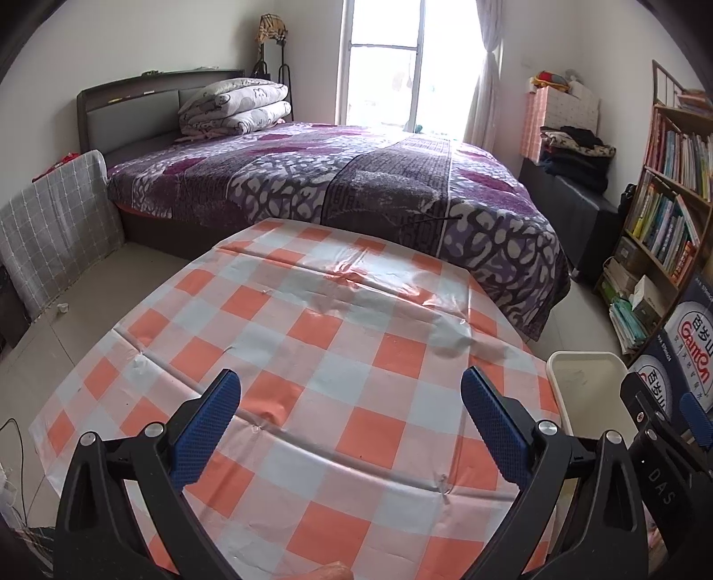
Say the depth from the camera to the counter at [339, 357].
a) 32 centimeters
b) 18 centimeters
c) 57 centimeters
a) 32 centimeters
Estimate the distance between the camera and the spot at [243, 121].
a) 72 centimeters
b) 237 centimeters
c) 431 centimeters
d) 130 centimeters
d) 130 centimeters
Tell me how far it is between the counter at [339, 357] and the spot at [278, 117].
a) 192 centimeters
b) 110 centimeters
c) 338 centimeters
a) 192 centimeters
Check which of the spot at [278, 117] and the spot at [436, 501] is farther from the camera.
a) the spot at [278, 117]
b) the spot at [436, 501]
a) the spot at [278, 117]
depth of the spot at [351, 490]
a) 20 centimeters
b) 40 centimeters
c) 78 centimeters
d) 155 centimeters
a) 20 centimeters
